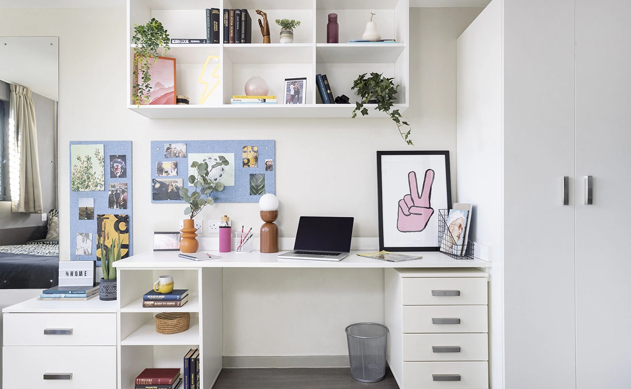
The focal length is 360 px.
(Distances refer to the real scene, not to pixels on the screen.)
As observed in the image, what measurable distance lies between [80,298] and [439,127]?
8.14ft

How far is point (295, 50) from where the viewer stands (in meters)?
2.21

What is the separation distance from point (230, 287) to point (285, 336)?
50cm

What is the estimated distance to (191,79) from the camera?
2.44 meters

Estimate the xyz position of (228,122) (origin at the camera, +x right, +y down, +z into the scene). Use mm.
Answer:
(-593, -487, 2455)

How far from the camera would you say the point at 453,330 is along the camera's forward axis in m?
1.93

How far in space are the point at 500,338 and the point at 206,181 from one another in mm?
1911

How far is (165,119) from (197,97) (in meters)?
0.27

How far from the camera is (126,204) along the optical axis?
8.04 ft

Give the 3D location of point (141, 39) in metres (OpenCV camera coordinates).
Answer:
(-1.02, -0.90, 2.10)

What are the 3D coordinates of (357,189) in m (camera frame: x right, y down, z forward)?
(0.29, -0.03, 2.46)

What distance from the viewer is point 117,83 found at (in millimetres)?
2447

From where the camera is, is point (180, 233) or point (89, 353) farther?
point (180, 233)

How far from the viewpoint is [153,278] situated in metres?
2.41

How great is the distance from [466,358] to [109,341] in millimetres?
1927

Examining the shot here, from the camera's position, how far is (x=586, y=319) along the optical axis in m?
1.82

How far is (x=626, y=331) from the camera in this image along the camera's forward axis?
1.82 meters

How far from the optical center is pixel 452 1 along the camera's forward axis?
2.36 meters

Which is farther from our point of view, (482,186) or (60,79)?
(60,79)

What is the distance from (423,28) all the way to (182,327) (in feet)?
8.08
